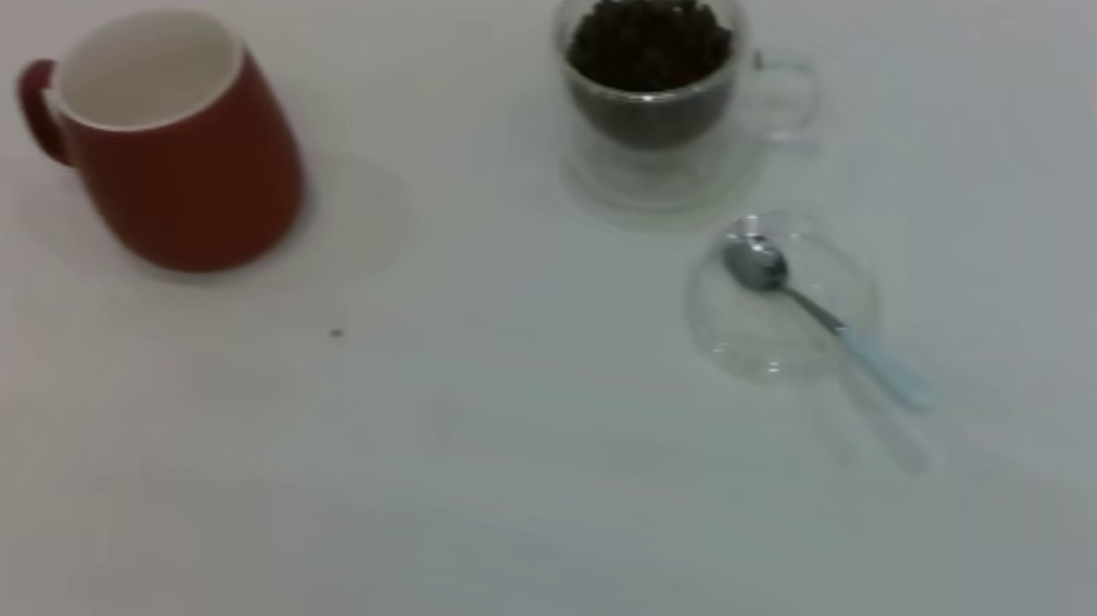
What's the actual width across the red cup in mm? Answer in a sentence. The real-world width of the red cup is close to 86 millimetres.
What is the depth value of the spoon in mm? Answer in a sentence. From the viewpoint of this photo, the spoon is 600 millimetres away.
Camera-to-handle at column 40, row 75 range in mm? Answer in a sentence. The distance between the lens and the handle at column 40, row 75 is 580 millimetres.
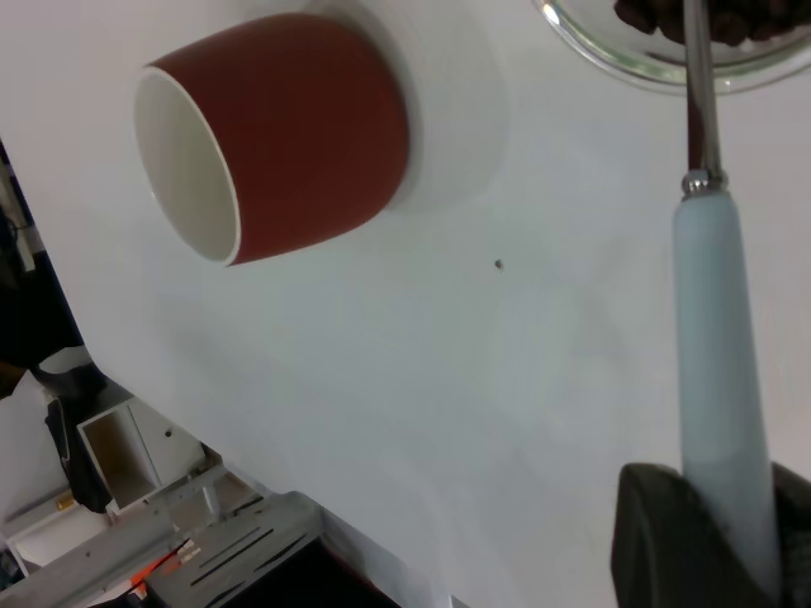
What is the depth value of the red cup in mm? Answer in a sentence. From the viewpoint of this photo, the red cup is 281 millimetres away.
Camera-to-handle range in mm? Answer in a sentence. The distance between the lens and the handle is 109 millimetres.
